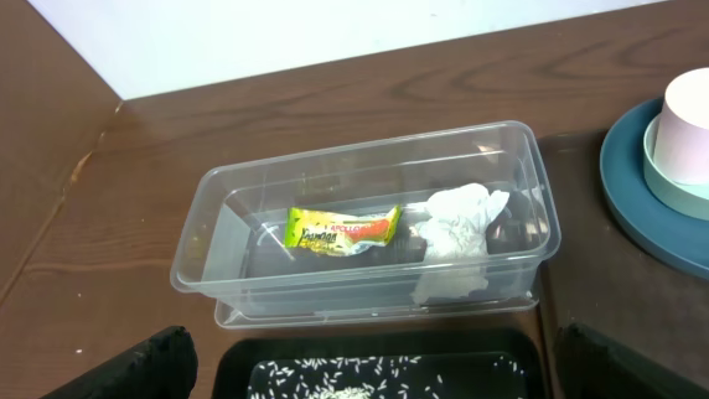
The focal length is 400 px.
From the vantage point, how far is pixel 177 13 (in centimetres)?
61.3

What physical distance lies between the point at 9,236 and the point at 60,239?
0.056m

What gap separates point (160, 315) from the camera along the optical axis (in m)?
0.461

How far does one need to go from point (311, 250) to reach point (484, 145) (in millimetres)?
207

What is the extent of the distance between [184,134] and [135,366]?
633 millimetres

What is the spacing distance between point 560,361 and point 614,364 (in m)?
0.023

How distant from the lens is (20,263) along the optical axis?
57.4cm

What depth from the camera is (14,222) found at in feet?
1.880

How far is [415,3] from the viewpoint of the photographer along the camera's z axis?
1.840ft

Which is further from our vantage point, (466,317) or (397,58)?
(397,58)

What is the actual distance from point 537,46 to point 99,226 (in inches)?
25.96

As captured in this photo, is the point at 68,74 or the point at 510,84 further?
the point at 68,74

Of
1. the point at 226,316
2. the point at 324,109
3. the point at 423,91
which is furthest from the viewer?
the point at 324,109

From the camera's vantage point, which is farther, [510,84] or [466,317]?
[510,84]

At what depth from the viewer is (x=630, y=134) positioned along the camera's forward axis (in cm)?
38.3

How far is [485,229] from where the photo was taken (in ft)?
1.229

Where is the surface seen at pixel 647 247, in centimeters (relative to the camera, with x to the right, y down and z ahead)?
(25.3, 4.1, 33.3)

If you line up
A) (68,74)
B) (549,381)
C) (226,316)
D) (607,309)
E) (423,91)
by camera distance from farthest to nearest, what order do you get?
(68,74), (423,91), (226,316), (607,309), (549,381)

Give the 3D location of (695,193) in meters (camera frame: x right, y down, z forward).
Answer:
(0.283, -0.005, 0.318)

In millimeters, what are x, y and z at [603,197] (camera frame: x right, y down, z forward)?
(248, -2, 389)

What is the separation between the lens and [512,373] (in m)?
0.322

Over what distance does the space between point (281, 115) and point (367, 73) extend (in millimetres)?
143

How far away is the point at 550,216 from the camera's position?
28.3cm
